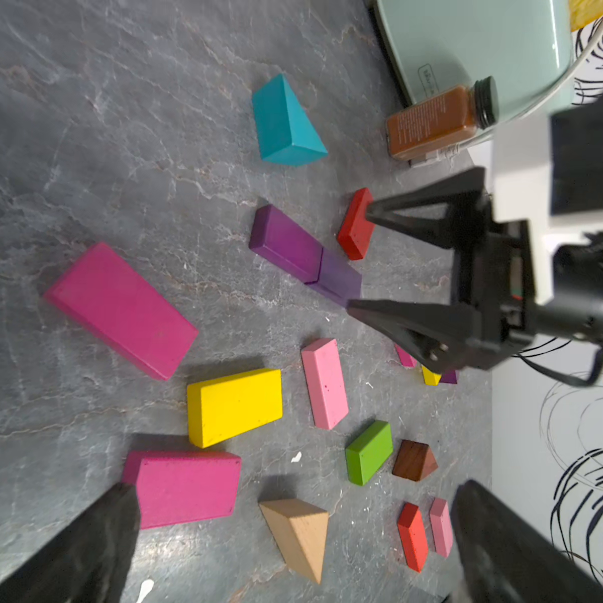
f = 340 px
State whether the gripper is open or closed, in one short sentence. The gripper is open.
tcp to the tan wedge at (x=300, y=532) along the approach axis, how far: 6.2 centimeters.
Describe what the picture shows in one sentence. Colorful blocks of various shapes are scattered on a grey, marble-patterned surface, with a black robotic gripper reaching in from the right near a black-capped jar of reddish-brown contents and a pale green object.
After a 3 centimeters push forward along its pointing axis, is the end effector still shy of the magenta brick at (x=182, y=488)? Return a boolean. True
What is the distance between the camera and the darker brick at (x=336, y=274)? 27.4 centimeters.
